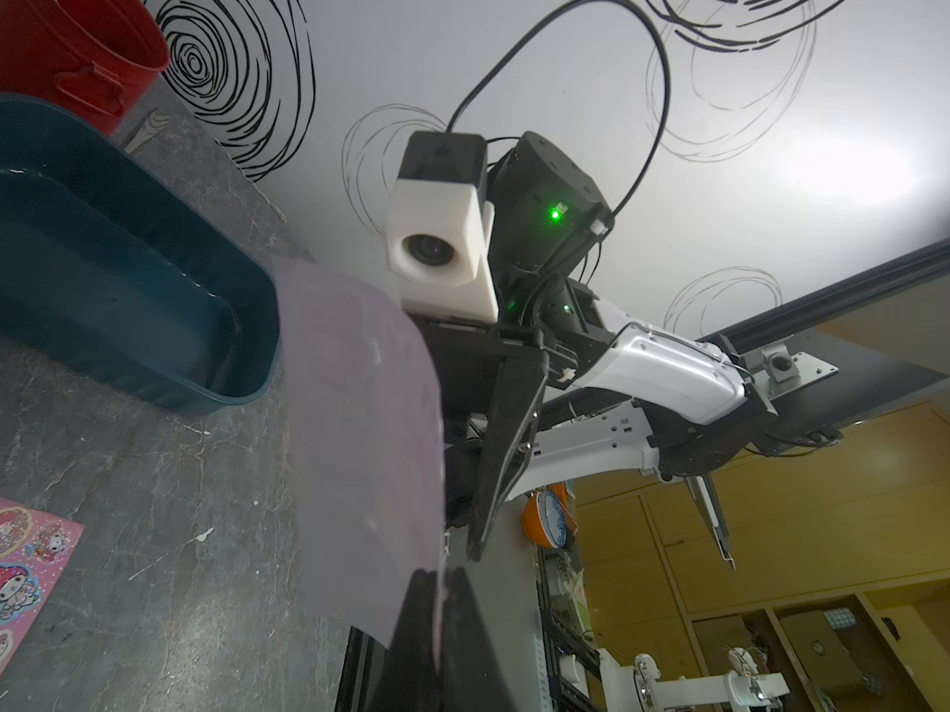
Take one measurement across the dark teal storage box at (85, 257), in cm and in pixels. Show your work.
Physical size ≈ 16.5 cm
Edges: (41, 349), (133, 161)
Apparent size = √((133 − 41)² + (349 − 161)²) = 209 px
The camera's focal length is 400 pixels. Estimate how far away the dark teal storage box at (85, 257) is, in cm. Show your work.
Depth = focal length × physical size / apparent size = 400 × 16.5 / 209 = 31.6 cm
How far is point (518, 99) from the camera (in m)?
0.539
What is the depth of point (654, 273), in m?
0.671
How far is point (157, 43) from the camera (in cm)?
35.3
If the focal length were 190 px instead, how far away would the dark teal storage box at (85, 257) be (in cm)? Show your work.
Depth = focal length × physical size / apparent size = 190 × 16.5 / 209 = 15.0 cm
